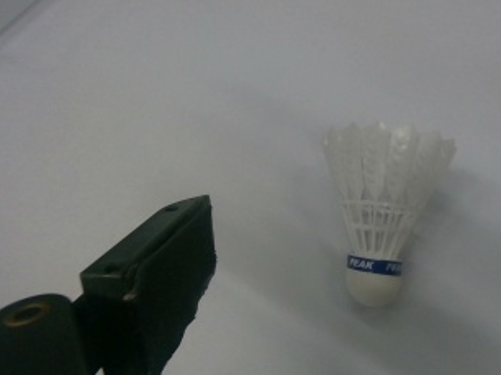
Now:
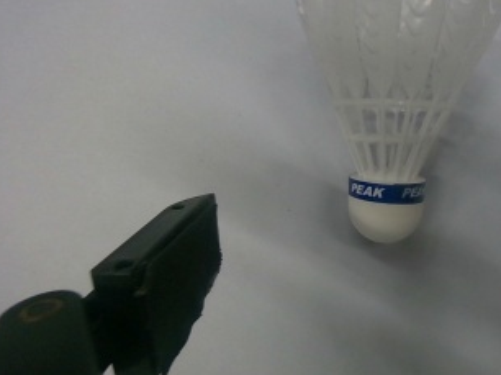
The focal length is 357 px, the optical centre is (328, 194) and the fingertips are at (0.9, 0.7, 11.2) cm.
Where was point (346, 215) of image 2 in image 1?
[343, 284]
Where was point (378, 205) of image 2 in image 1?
[368, 275]
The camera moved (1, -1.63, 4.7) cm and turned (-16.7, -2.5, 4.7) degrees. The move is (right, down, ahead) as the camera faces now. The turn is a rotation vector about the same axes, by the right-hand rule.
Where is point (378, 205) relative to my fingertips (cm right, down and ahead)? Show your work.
Same point in image 1: (368, 275)
Lens distortion: small
Corrected for the turn = (368, 275) rotated by (16.7, 2.5, -4.7) degrees = (385, 166)
Disparity in y = 166 - 205 = -39 px
Pixels from centre = 166 - 194 = -28 px
Depth = (focal length · move down - pixels from centre · move ahead) / disparity = (357 · (-1.63) - (-28) · 4.7) / (-39) = (-581.91 - (-131.6)) / (-39) = -450.31 / (-39) = 11.5 cm
Right of the camera = (x - centre x) · depth / focal length = (378 - 328) · 11.5 / 357 = 1.6 cm
Down from the camera = (y - centre y) · depth / focal length = (205 - 194) · 11.5 / 357 = 0.4 cm
From the fingertips = (right, down, depth) - fingertips = (1.6, 0.4, 11.5) - (0.9, 0.7, 11.2) = (0.7, -0.3, 0.3) cm
If I closed now, would that point be between the fingertips? yes
